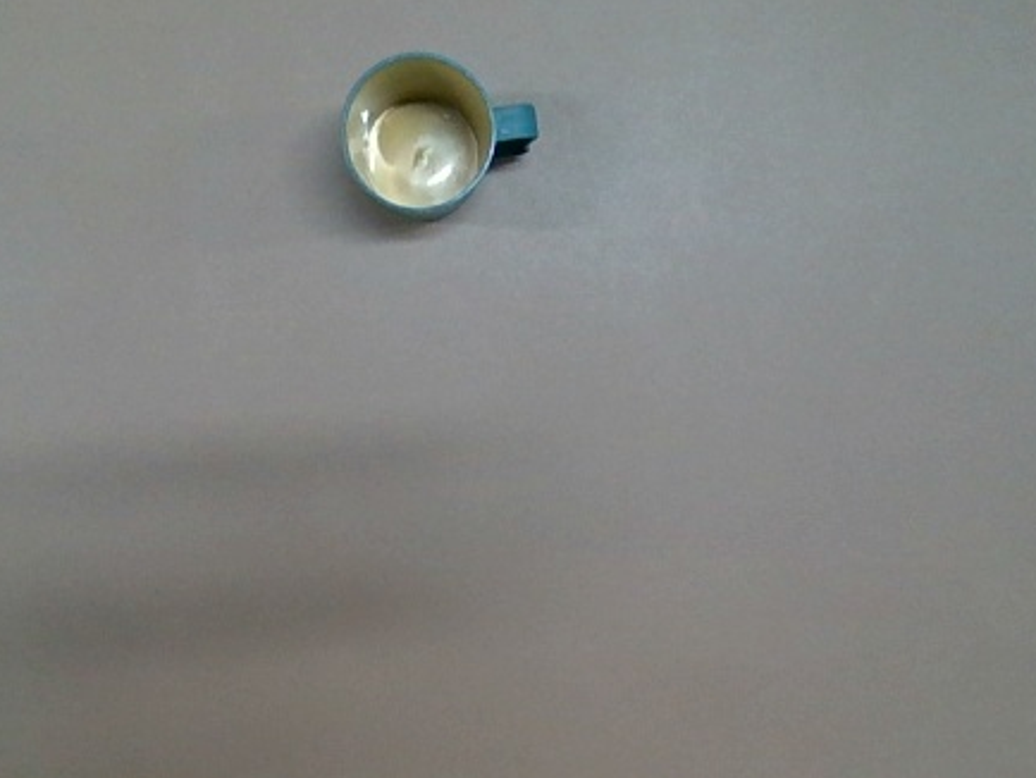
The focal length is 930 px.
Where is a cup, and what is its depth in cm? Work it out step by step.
Pixel: (423, 130)
Opposite edges: (389, 206), (467, 72)
Span in the image = √((467 − 389)² + (206 − 72)²) = 155 px
Real span ≈ 9.2 cm
Distance from the camera = focal length × real span / span in the image = 930 × 9.2 / 155 = 55.2 cm
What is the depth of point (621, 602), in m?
0.649
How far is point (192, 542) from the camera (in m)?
0.642
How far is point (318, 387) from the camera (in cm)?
61.9
